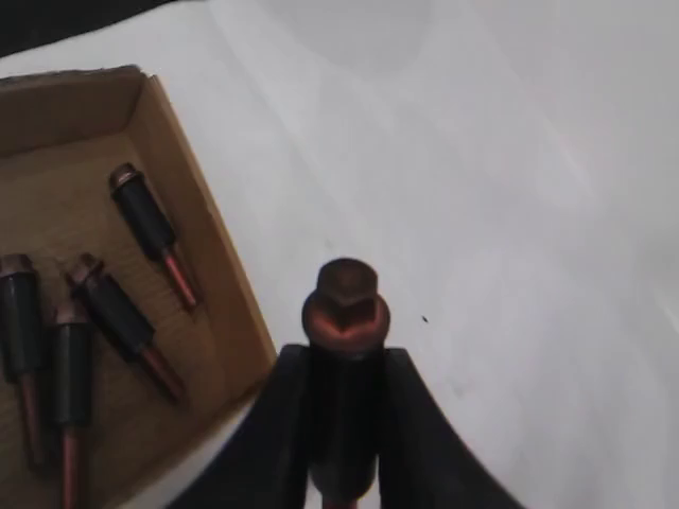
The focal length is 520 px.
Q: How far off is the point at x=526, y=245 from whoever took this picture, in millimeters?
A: about 421 mm
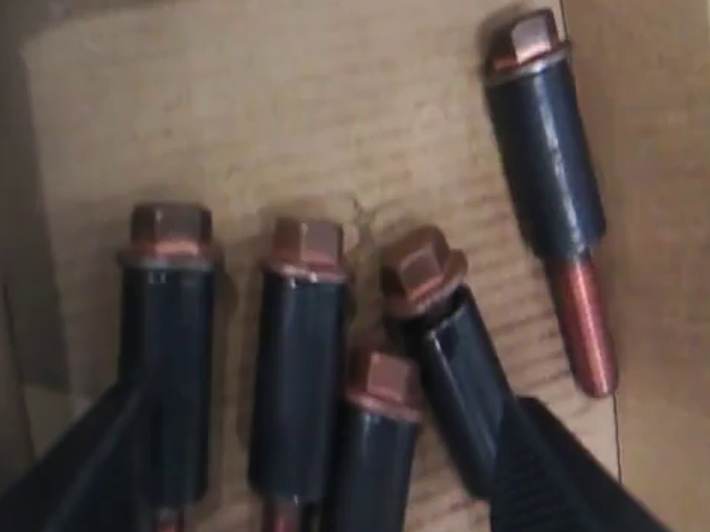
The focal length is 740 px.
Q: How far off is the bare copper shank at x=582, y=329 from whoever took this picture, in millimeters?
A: about 164 mm
